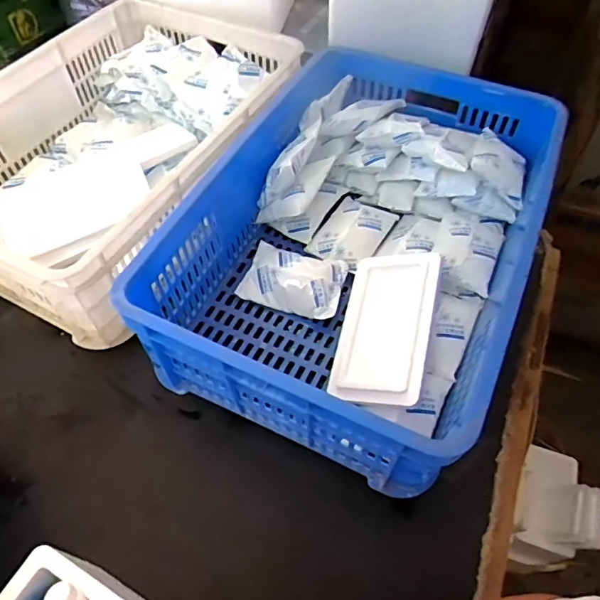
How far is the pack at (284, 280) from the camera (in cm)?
72.8
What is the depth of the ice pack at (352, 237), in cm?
78.0
